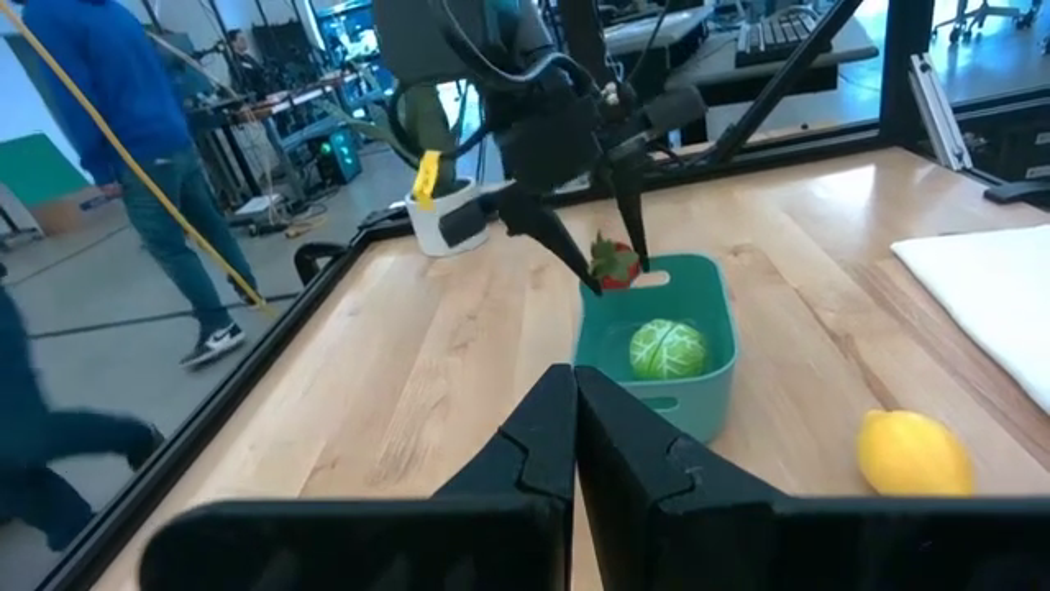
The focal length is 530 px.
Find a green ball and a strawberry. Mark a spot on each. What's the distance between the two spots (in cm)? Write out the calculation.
Green ball: at (668, 345), depth ~ 34.3 cm
Strawberry: at (614, 256), depth ~ 35.1 cm
Offset in the image plane ~ 6.7 cm
Depth offset = 35.1 - 34.3 = 0.8 cm
Distance = sqrt(offset in the image plane**2 + depth offset**2) = sqrt(6.7**2 + 0.8**2) = 6.7 cm
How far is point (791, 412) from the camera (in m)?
0.325
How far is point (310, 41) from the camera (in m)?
4.435
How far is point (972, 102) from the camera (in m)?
0.695
